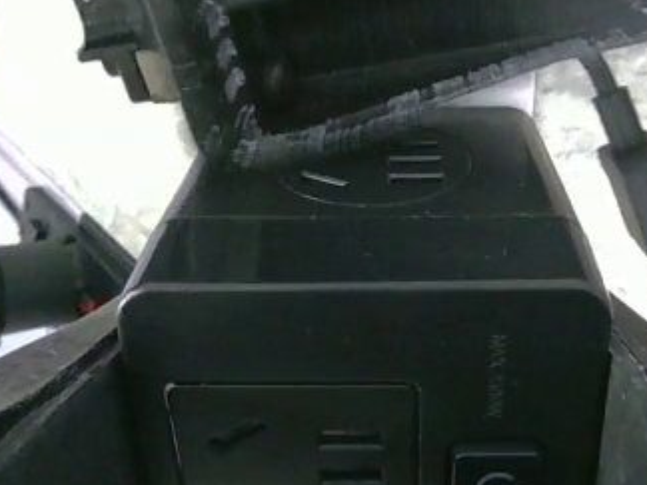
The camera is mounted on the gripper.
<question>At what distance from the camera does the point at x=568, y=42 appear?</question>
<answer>0.115m from the camera.</answer>
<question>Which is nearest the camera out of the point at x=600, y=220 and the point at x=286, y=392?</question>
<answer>The point at x=286, y=392, I think.</answer>
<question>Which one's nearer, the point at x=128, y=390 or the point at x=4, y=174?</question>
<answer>The point at x=128, y=390, it seems.</answer>
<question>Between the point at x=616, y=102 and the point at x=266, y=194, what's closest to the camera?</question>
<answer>The point at x=266, y=194, by the look of it.</answer>
